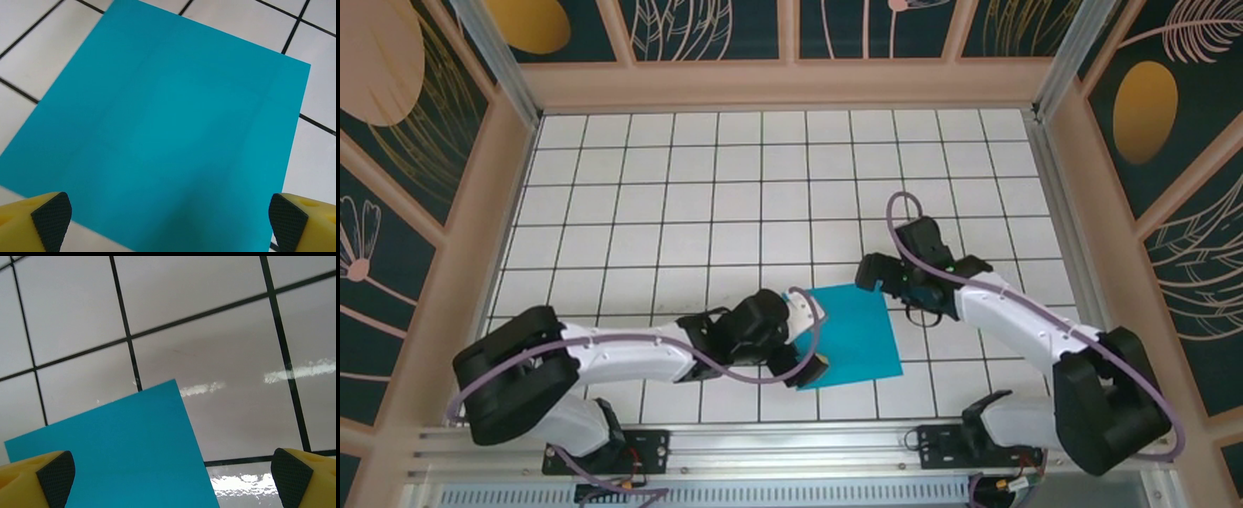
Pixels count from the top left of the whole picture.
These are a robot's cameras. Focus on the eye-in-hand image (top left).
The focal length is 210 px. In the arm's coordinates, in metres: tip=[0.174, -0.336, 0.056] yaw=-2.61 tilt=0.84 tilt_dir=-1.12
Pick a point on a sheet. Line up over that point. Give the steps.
Sheet: pixel (168, 131)
Spot straight below the gripper: (163, 204)
Offset right in the picture ~ 0.003 m
Offset up in the picture ~ 0.052 m
Picture right, in the arm's axes = (cos(yaw), sin(yaw)) = (cos(-2.61), sin(-2.61)) = (-0.862, -0.507)
Picture up, in the arm's axes = (-sin(yaw), cos(yaw)) = (0.507, -0.862)
Move = offset right * picture right + offset up * picture up = 0.003 * (-0.862, -0.507) + 0.052 * (0.507, -0.862) = (0.024, -0.046) m
Goal = tip + move = (0.174, -0.336) + (0.024, -0.046) = (0.198, -0.382) m
Distance to move = sqrt(0.024**2 + (-0.046)**2) = 0.052 m
Lined up already (within 0.02 m)? 0.052 >= 0.02, so no
